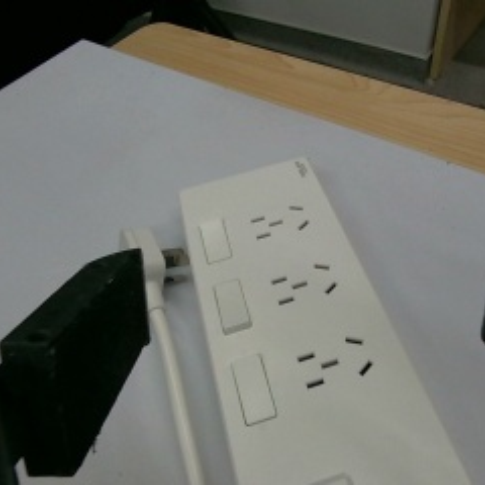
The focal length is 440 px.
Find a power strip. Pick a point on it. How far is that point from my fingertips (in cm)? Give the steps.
Where the fingertips would meet: at (312, 267), depth ≈ 11.2 cm
Power strip: at (334, 423), depth ≈ 18.0 cm
Ahead = object depth − fingertip depth = 18.0 − 11.2 = 6.8 cm
Right of the fingertips ≈ 1.4 cm
Down from the fingertips ≈ 6.8 cm
Distance = √(ahead² + right² + down²) = √(6.8² + 1.4² + 6.8²) = 9.7 cm
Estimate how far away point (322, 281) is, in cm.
22.3
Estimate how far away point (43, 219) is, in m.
0.308
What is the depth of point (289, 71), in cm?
43.0
